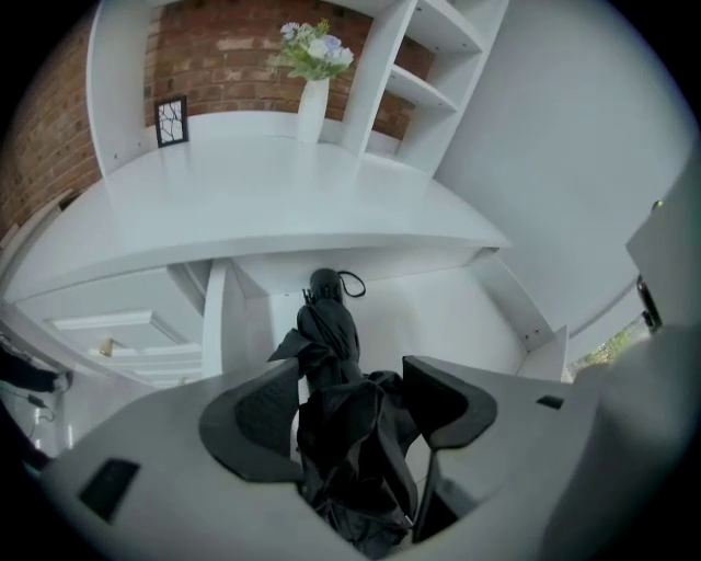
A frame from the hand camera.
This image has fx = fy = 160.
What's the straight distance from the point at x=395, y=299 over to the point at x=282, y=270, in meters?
That's roughly 0.181 m.
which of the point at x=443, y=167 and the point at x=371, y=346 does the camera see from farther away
It would be the point at x=443, y=167.
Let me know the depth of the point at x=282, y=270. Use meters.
The camera is 0.188 m from the point at x=282, y=270.
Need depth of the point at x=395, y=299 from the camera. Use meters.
The point at x=395, y=299 sits about 0.268 m away.
